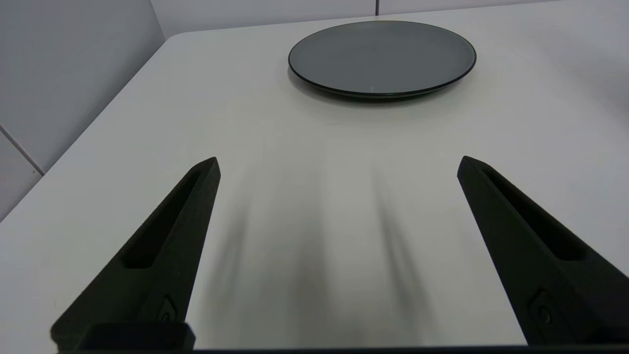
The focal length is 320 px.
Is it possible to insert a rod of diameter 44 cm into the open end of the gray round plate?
nope
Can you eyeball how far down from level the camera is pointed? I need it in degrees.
42 degrees
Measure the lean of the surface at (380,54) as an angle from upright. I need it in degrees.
88 degrees
